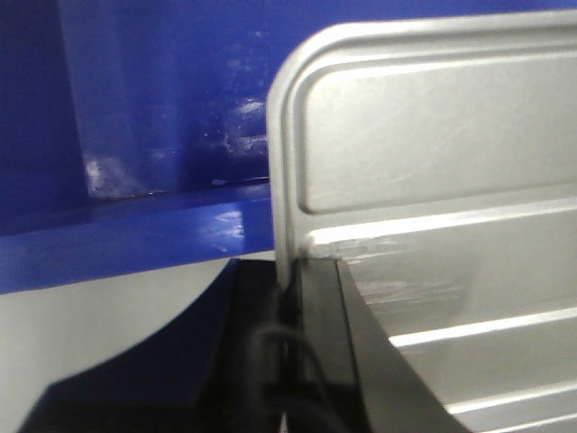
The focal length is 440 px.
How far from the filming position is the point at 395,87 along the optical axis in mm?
112

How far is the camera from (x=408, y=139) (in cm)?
11.6

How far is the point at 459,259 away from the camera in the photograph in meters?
0.130

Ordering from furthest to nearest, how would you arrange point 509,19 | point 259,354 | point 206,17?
point 206,17 > point 509,19 > point 259,354

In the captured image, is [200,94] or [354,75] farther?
[200,94]

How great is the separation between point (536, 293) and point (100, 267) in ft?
0.476

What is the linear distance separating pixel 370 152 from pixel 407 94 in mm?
17

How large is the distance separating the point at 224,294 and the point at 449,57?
3.11 inches

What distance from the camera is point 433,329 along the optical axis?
138 millimetres

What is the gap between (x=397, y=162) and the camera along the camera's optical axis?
0.384 ft

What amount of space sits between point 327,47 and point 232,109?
8.80 inches

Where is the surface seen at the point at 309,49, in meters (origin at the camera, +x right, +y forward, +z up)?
(0.007, 0.105, 0.035)

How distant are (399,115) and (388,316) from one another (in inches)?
2.37

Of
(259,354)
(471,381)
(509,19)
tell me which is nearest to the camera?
(259,354)

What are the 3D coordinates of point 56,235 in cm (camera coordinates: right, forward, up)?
(-7.7, 15.5, -1.4)

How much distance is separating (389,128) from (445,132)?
1.6 cm

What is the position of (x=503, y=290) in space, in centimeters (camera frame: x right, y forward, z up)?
(6.9, 13.7, -2.9)

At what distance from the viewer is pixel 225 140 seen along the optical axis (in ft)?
1.060

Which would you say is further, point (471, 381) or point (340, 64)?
point (471, 381)

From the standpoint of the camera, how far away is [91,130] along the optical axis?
0.316m

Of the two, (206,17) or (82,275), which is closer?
(82,275)

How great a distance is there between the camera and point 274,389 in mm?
76

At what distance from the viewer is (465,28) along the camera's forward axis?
0.107 meters
